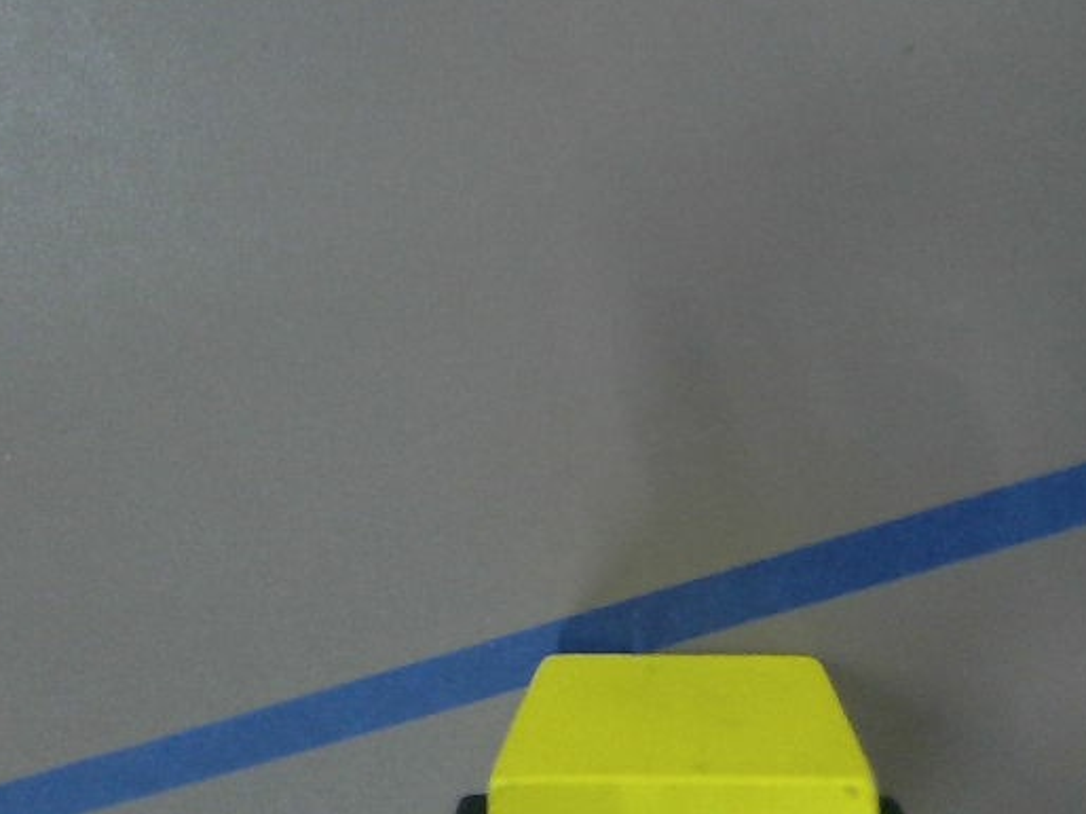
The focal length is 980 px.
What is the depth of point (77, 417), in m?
0.199
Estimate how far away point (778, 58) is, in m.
0.178
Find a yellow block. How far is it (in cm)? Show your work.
Location: (620, 732)
Opposite edges: (508, 735), (854, 735)
Apparent span = 854 - 508 = 346 px
Real span: about 5.0 cm
Depth = focal length * real span / apparent span = 980 * 5.0 / 346 = 14.2 cm
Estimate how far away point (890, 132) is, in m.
0.175
